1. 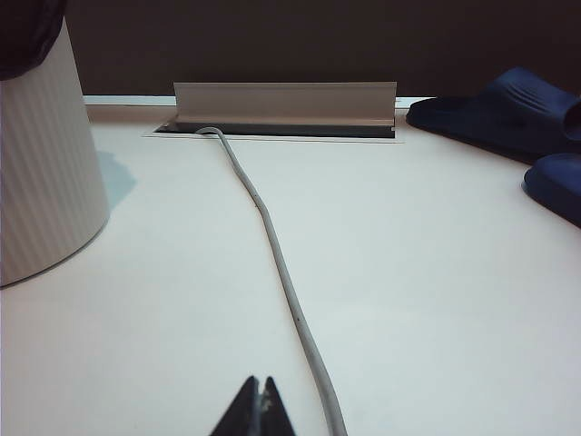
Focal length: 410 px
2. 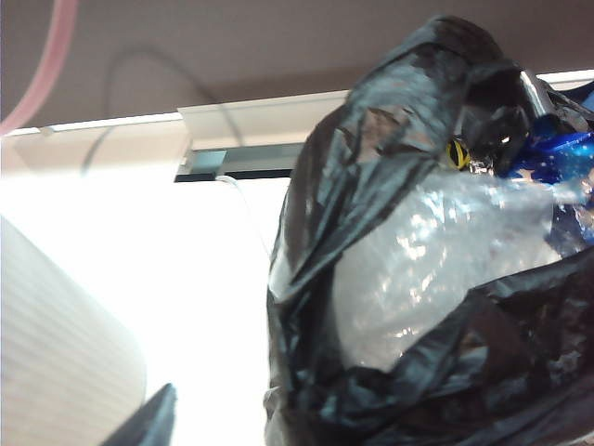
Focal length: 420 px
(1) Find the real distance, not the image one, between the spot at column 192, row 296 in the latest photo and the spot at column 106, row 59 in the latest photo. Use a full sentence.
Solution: The Euclidean distance from the spot at column 192, row 296 in the latest photo to the spot at column 106, row 59 in the latest photo measures 38 cm.
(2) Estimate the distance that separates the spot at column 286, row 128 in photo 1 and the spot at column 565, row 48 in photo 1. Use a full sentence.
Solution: The vector from the spot at column 286, row 128 in photo 1 to the spot at column 565, row 48 in photo 1 has a length of 42 cm.
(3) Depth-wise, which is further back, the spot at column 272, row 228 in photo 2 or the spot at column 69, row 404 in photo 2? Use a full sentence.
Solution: For the spot at column 272, row 228 in photo 2 versus the spot at column 69, row 404 in photo 2, the deeper object is the spot at column 272, row 228 in photo 2.
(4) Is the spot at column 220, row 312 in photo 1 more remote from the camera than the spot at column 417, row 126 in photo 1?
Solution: nope
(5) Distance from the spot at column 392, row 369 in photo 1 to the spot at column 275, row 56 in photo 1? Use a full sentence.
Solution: The spot at column 275, row 56 in photo 1 and the spot at column 392, row 369 in photo 1 sit about 57 cm from each other.
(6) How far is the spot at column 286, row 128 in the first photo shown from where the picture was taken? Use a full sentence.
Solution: The distance from the camera to the spot at column 286, row 128 in the first photo shown is 65 cm.
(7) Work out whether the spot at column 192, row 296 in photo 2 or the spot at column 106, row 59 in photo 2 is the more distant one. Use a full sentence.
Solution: Measured from the camera, the farther of the spot at column 192, row 296 in photo 2 and the spot at column 106, row 59 in photo 2 is the spot at column 106, row 59 in photo 2.
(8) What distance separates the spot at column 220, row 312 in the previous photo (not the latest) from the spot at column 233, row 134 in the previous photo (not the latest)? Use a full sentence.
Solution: Taking depth into account, the spot at column 220, row 312 in the previous photo (not the latest) and the spot at column 233, row 134 in the previous photo (not the latest) are 39 cm apart.
